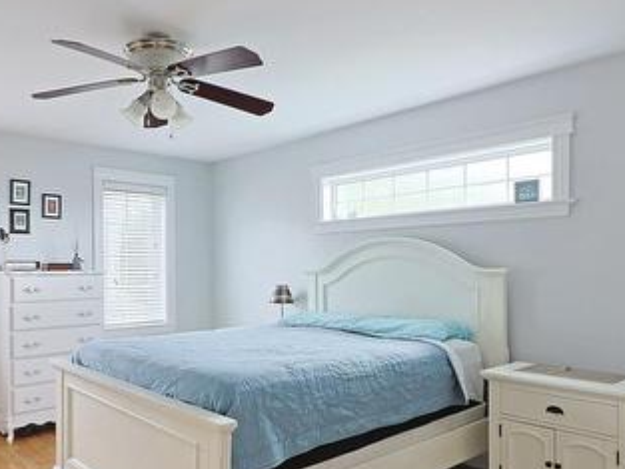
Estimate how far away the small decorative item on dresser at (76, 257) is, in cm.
469.9
